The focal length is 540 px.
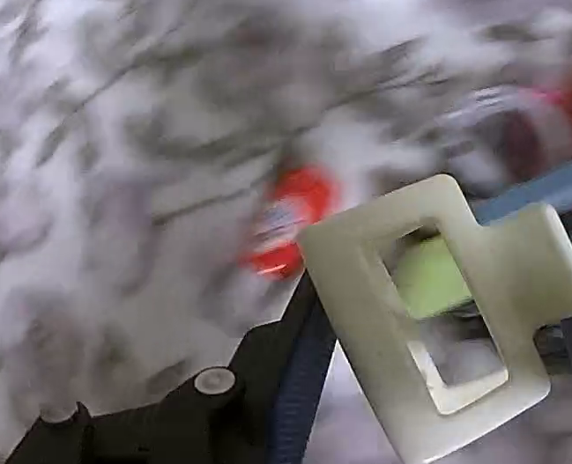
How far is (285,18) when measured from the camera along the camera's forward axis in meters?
0.28

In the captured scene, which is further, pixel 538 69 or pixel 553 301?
pixel 538 69

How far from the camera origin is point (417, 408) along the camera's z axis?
0.330 ft

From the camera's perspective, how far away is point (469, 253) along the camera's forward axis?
0.339 feet

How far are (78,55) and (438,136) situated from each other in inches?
8.53

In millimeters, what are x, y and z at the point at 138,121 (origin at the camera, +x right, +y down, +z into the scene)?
(-82, -56, 282)

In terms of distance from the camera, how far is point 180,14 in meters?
0.29

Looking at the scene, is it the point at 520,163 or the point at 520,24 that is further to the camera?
the point at 520,24

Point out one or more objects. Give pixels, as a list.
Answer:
- red bottle (294,223)

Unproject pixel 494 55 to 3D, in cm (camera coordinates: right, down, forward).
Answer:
(10.7, -9.2, 25.7)

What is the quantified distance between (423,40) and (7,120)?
25.3 centimetres

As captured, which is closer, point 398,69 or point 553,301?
point 553,301

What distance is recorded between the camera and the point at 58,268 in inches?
10.66

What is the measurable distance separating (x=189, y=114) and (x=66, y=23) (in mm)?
119

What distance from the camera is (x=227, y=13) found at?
28.8 cm

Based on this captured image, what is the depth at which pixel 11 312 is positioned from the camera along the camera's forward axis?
0.888ft

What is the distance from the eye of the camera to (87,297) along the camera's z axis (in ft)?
0.87

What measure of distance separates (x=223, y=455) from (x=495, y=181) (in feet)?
0.61
